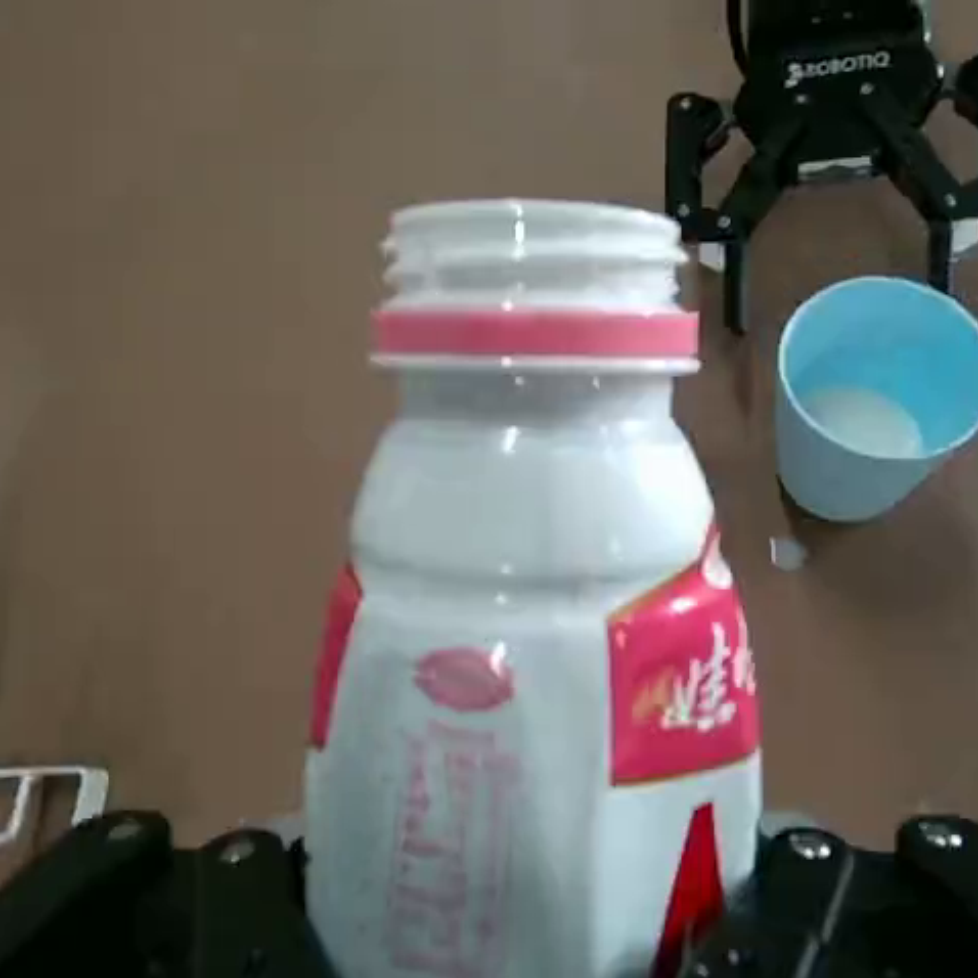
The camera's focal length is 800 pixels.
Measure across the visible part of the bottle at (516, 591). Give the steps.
Real size ≈ 4.6 cm
Endpoints: (336, 591), (735, 591)
Apparent size = 735 − 336 = 399 px
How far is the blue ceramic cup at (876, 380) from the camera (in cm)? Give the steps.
Real size ≈ 9.1 cm
Endpoints: (779, 466), (960, 307)
Apparent size = √((960 − 779)² + (466 − 307)²) = 241 px
Depth = focal length × real size ÷ apparent size = 800 × 9.1 ÷ 241 = 30.2 cm
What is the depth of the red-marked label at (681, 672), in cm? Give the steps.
Real size ≈ 2.3 cm
Endpoints: (679, 574), (685, 775)
Apparent size = √((685 − 679)² + (775 − 574)²) = 201 px
Depth = focal length × real size ÷ apparent size = 800 × 2.3 ÷ 201 = 9.2 cm
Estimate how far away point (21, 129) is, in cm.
47.6
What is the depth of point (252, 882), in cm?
9.3
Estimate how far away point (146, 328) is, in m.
0.41
